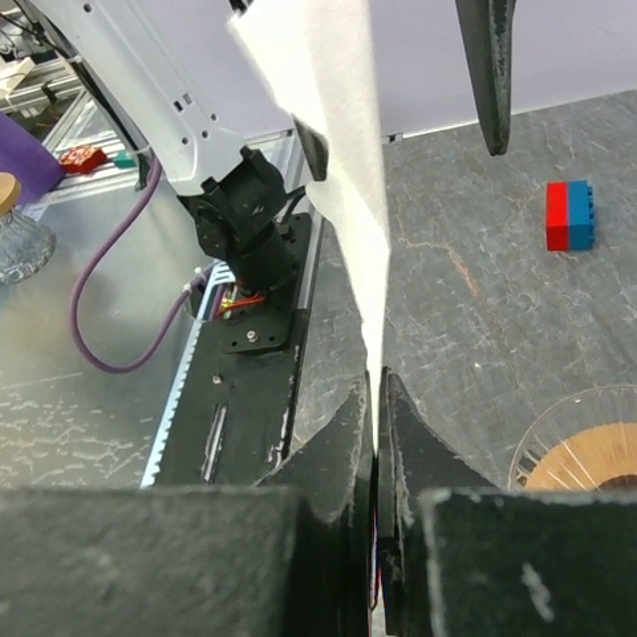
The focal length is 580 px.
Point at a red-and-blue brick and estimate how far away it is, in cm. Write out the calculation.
Position in the image: (567, 193)
Opposite edges: (547, 215), (593, 215)
Span in the image = 593 - 547 = 46 px
True span ≈ 4.1 cm
Distance from the camera = focal length * true span / span in the image = 580 * 4.1 / 46 = 51.7 cm
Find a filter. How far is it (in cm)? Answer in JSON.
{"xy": [627, 437], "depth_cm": 31.1}
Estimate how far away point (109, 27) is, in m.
0.40
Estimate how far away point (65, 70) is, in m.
1.22
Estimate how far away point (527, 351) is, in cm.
48.0
